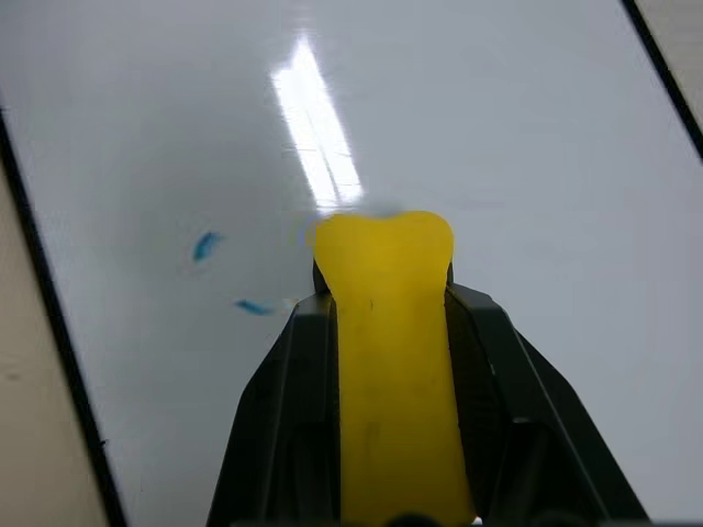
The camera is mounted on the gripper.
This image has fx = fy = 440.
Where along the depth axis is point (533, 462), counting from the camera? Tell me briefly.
The distance between the lens and point (533, 462) is 6.2 centimetres.

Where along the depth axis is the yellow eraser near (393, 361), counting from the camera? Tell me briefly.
The distance between the lens and the yellow eraser near (393, 361) is 8.4 centimetres.

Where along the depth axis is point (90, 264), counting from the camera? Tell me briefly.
The distance between the lens and point (90, 264) is 11.7 centimetres.

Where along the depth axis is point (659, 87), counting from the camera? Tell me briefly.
The distance between the lens and point (659, 87) is 14.7 centimetres.

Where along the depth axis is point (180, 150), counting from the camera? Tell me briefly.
The distance between the lens and point (180, 150) is 12.4 centimetres.

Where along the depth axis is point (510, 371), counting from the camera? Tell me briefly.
The distance between the lens and point (510, 371) is 6.6 centimetres.

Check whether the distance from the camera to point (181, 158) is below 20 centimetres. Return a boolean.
true

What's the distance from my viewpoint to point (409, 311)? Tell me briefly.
Looking through the camera, point (409, 311) is about 9.0 centimetres away.

